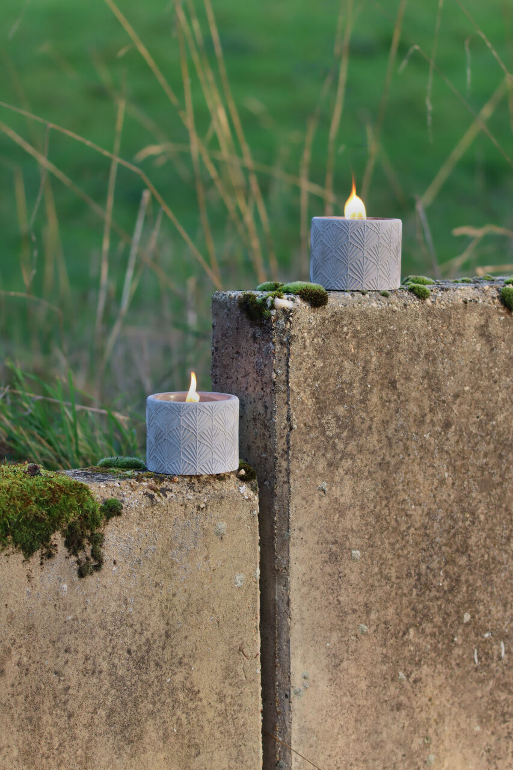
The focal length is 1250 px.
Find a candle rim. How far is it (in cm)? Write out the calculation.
Pixel: (361, 220)
Edges: (312, 218), (401, 219)
Size in pixels = √((401 - 312)² + (219 - 218)²) = 89 px
Real size ≈ 8.7 cm
Depth = focal length · real size / size in pixels = 1250 · 8.7 / 89 = 122.2 cm
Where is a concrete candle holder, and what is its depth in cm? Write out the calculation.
Pixel: (192, 434)
Edges: (146, 434), (238, 433)
Size in pixels = √((238 - 146)² + (434 - 433)²) = 92 px
Real size ≈ 8.3 cm
Depth = focal length · real size / size in pixels = 1250 · 8.3 / 92 = 112.8 cm
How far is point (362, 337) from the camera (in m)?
1.18
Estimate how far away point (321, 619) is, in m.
1.18
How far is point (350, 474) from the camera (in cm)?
118.0
